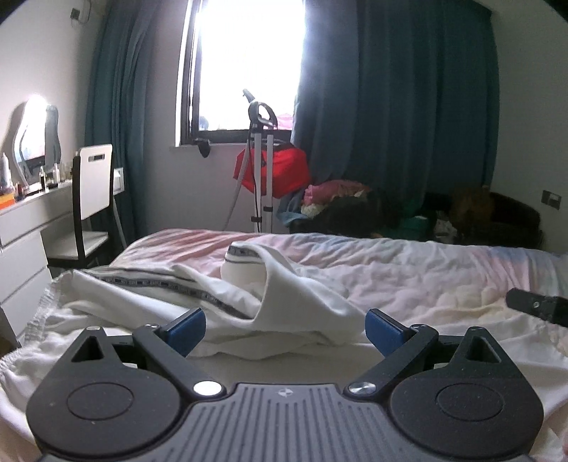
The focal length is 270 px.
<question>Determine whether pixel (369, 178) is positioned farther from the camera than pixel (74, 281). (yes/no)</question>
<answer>Yes.</answer>
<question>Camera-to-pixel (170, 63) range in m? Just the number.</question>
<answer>1.38</answer>
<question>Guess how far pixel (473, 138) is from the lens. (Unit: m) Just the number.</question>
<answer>1.44</answer>
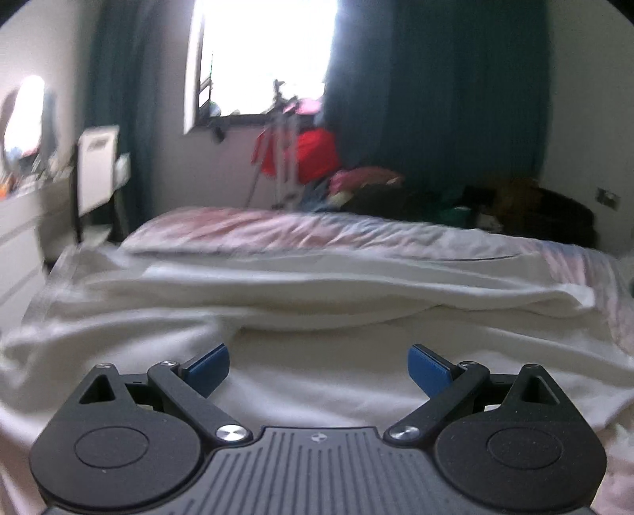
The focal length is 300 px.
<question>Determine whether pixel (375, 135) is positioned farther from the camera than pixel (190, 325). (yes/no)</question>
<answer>Yes.</answer>
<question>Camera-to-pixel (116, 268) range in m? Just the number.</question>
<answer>0.42</answer>
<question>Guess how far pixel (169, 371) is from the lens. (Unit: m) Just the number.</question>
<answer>0.09</answer>
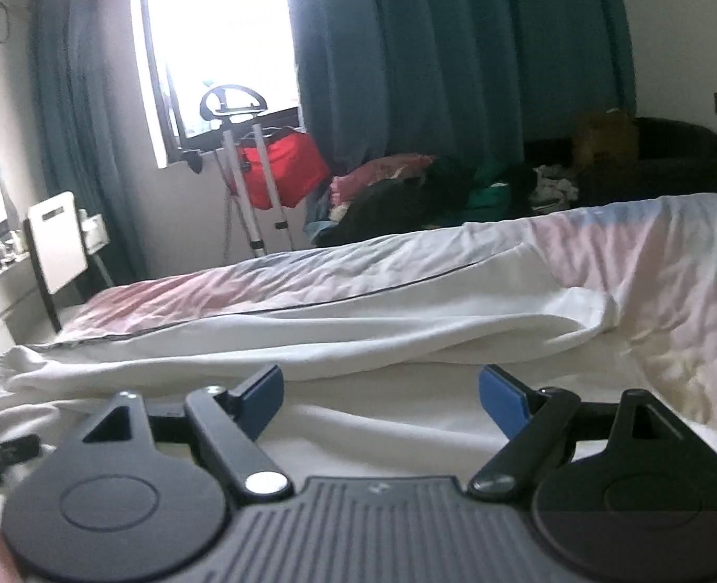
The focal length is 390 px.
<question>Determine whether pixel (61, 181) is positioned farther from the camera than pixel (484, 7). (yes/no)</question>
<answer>Yes.</answer>
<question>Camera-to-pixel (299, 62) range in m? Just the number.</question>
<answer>1.43</answer>
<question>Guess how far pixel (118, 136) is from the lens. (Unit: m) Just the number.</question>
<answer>1.66</answer>
